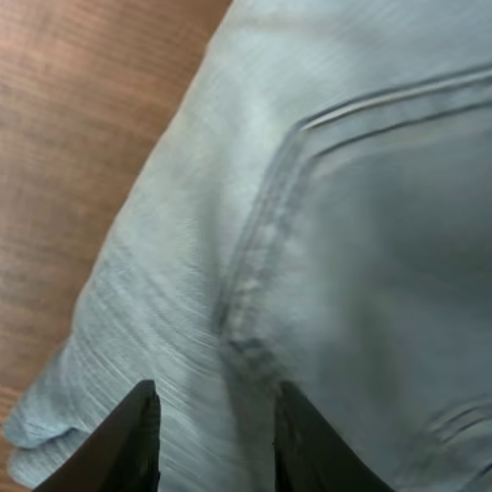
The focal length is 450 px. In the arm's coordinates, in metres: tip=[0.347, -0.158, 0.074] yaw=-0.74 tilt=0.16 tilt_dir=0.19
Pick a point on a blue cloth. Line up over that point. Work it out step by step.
Blue cloth: pixel (381, 246)
Where the gripper would land: (199, 268)
Offset right in the image ≈ 0.071 m
Offset up in the image ≈ 0.008 m
Image right, in the arm's axes = (cos(yaw), sin(yaw)) = (cos(-0.74), sin(-0.74)) = (0.738, -0.674)
Image up, in the arm's axes = (-sin(yaw), cos(yaw)) = (0.674, 0.738)
Move = offset right * image right + offset up * image up = 0.071 * (0.738, -0.674) + 0.008 * (0.674, 0.738) = (0.058, -0.042) m
New position = tip + move = (0.347, -0.158) + (0.058, -0.042) = (0.405, -0.200) m
Distance to move = sqrt(0.058^2 + (-0.042)^2) = 0.072 m
Lined up to begin with (within 0.02 m)? 0.072 >= 0.02, so no
